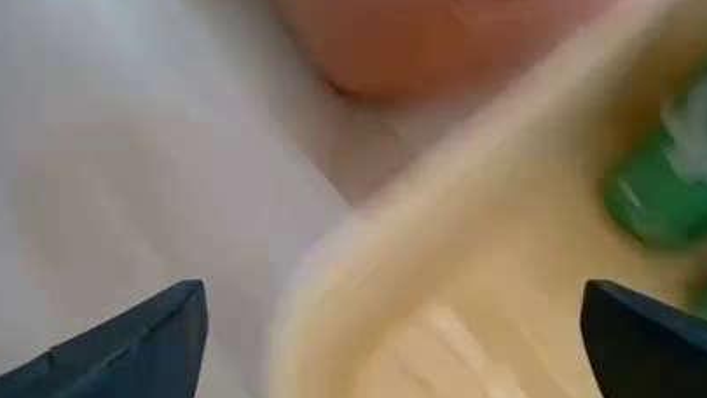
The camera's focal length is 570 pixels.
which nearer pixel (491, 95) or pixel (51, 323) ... Pixel (51, 323)
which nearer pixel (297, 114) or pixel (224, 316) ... Pixel (224, 316)
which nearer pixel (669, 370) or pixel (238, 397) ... Pixel (669, 370)
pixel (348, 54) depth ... 280 millimetres
